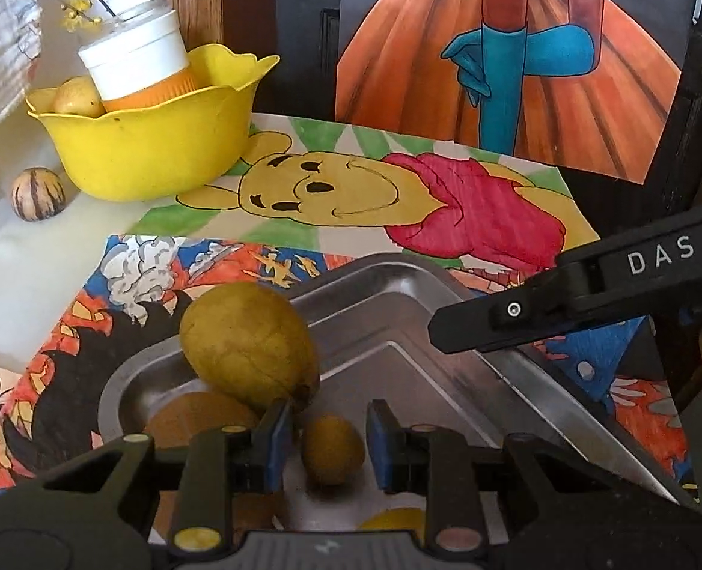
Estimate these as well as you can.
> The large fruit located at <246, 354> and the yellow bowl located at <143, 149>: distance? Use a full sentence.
The vector from the large fruit located at <246, 354> to the yellow bowl located at <143, 149> has a length of 19.9 centimetres.
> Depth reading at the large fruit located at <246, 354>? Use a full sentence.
From the viewpoint of this photo, the large fruit located at <246, 354> is 17.0 centimetres away.
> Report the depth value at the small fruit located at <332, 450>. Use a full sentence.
The small fruit located at <332, 450> appears at a camera distance of 15.8 centimetres.
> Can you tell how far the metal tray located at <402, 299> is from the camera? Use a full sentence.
Along the camera's viewing axis, the metal tray located at <402, 299> is 25.5 centimetres out.
